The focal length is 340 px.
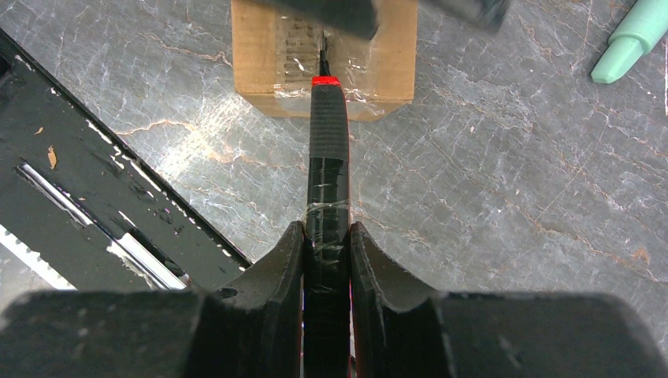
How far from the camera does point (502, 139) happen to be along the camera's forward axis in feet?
1.011

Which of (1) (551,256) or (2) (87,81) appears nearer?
(2) (87,81)

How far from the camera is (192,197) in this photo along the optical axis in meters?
0.296

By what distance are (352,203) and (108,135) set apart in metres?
0.218

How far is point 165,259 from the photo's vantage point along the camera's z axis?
11.89 inches

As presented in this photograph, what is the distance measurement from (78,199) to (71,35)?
13.5cm

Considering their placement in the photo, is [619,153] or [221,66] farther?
[619,153]

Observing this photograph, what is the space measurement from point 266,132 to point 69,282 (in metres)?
0.215

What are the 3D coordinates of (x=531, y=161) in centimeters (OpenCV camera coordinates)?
(18.3, -2.7, 31.2)

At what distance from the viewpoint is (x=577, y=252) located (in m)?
0.324

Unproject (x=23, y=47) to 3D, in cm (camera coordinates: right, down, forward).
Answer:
(-25.2, -11.6, 27.6)

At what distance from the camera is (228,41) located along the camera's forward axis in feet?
0.934

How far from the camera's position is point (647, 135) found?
317mm

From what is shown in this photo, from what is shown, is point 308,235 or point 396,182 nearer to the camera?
point 308,235

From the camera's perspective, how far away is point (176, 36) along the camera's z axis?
28.2 centimetres

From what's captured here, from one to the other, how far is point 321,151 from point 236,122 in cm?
17.6

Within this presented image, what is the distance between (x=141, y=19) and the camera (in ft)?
0.914
